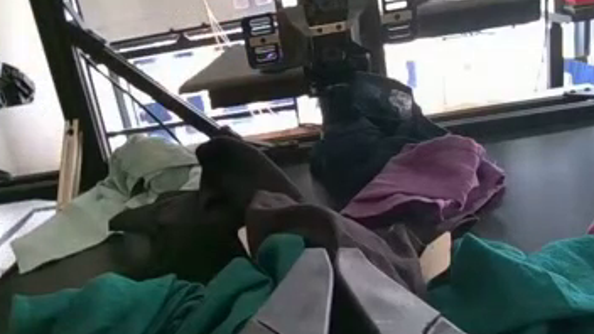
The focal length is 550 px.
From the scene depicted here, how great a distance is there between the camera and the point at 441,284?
0.406 meters

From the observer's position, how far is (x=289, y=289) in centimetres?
8.4

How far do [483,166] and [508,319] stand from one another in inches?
10.22

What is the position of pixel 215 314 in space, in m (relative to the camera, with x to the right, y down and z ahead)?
(-0.052, 0.094, 0.347)

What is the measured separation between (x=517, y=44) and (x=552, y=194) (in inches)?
97.73

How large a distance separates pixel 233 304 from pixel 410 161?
283 millimetres

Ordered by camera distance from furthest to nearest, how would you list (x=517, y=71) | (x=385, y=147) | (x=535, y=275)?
(x=517, y=71)
(x=385, y=147)
(x=535, y=275)

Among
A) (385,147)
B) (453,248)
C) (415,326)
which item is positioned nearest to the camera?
(415,326)

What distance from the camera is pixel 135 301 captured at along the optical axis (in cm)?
36.0

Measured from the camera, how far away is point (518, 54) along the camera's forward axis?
2.808 meters

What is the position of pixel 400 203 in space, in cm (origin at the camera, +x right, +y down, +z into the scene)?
(9.3, 3.3, 49.6)

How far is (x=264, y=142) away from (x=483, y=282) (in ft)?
1.682

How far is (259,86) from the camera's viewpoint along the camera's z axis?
1137 mm

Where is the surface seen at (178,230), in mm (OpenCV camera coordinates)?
(-107, 57, 492)

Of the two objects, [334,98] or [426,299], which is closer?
[426,299]

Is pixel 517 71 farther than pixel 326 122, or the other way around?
pixel 517 71

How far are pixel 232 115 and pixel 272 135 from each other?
1.234ft

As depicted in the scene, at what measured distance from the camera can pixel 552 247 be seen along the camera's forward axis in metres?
0.383

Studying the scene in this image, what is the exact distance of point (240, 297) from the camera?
342 millimetres

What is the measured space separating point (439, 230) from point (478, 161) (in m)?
0.099

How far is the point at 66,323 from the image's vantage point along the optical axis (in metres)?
0.339

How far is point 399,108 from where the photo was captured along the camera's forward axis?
2.211ft

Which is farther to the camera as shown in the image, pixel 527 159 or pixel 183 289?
pixel 527 159
